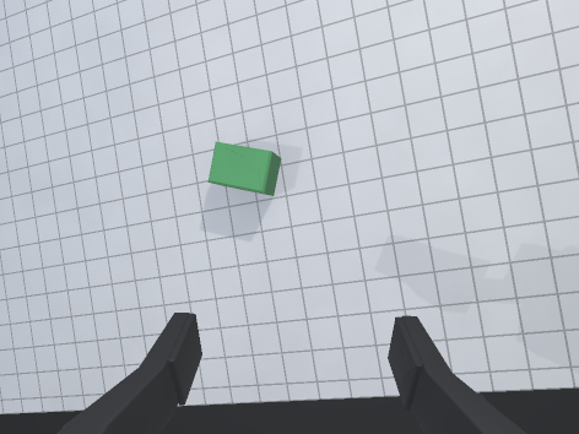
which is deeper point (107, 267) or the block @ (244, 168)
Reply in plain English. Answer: It would be point (107, 267).
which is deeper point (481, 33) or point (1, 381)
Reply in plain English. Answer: It would be point (1, 381).
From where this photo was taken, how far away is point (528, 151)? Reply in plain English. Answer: Somewhere near 0.197 m.
